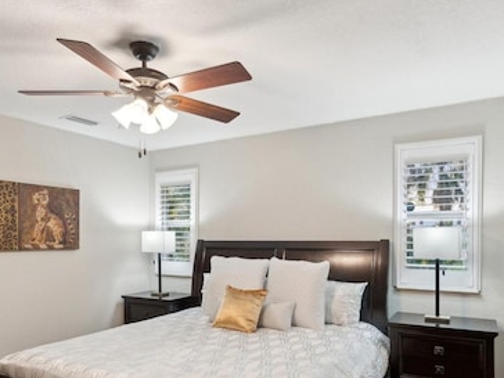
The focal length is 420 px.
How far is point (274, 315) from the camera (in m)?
3.374
